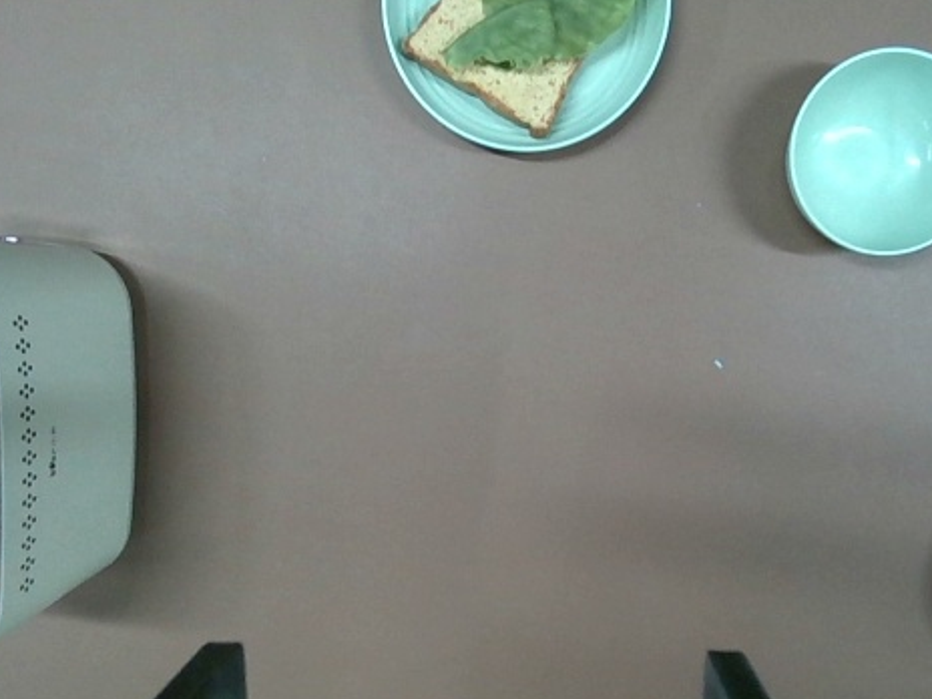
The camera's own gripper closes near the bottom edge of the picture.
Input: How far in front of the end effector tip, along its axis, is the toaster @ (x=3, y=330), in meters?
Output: Around 0.27 metres.
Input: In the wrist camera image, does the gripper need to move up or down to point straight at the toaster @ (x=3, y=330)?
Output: Up.
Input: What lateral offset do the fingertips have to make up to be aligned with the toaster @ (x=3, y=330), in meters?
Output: Left by 0.28 metres.
